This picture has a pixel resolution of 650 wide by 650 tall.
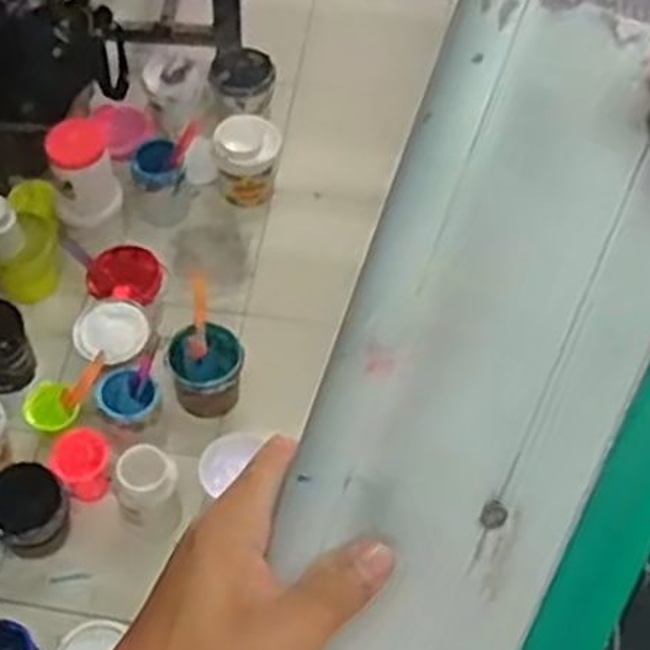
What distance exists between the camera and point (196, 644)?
34.0cm

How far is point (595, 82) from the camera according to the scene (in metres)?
0.33

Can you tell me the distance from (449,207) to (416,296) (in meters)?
0.03

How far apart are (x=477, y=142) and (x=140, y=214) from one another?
1.48 m

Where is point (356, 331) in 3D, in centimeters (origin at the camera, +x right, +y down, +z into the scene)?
(1.1, 0.3, 34.6)

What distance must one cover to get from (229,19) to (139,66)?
0.19 m

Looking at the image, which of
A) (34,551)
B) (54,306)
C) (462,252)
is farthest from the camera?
(54,306)

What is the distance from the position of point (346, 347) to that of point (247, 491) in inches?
2.64

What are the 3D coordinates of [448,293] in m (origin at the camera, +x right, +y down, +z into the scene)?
(0.041, -0.010, 0.340)

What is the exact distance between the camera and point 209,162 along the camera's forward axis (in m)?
1.79

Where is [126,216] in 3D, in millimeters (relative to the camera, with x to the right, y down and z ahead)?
(-353, -193, 1753)

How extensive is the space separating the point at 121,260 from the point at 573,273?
1.36 m

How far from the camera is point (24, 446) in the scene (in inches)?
61.77

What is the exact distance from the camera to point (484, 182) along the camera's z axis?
33.4 cm

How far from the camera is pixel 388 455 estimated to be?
0.35m

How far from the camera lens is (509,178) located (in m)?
0.33

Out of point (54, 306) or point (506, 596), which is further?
point (54, 306)

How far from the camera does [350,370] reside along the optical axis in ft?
1.14

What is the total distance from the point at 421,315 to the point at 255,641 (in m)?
0.12

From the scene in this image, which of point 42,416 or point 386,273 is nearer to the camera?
point 386,273

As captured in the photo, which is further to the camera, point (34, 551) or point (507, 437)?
point (34, 551)

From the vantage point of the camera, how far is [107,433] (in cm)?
149.1

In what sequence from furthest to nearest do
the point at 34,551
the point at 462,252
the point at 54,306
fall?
the point at 54,306
the point at 34,551
the point at 462,252
